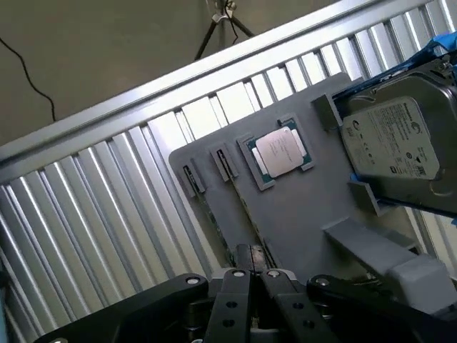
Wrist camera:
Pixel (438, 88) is 0.146 m above the table.
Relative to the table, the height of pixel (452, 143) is 0.140 m.
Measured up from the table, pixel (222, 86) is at 0.000 m.
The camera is 0.302 m above the table.
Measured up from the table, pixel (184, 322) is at 0.205 m.
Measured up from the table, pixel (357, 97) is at 0.069 m.
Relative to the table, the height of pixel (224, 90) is 0.000 m.
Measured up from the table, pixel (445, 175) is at 0.125 m.
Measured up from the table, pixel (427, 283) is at 0.141 m.
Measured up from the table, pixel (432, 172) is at 0.116 m.
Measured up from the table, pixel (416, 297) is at 0.141 m.
